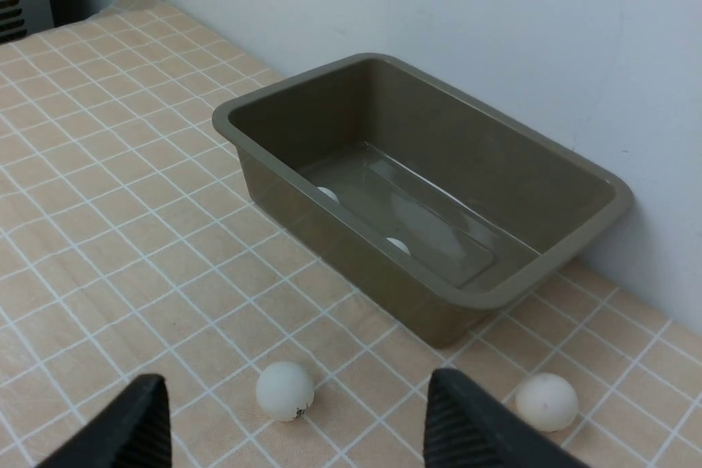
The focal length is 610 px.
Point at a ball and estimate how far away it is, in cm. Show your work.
Location: (283, 386)
Opposite edges: (263, 370), (305, 412)
Apparent size = sqrt((305 - 263)**2 + (412 - 370)**2) = 59 px
True size ~ 3.9 cm
Distance from the camera = focal length * true size / apparent size = 610 * 3.9 / 59 = 40.3 cm
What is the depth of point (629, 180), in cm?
50.5
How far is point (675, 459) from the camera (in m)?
0.426
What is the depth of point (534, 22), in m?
0.511
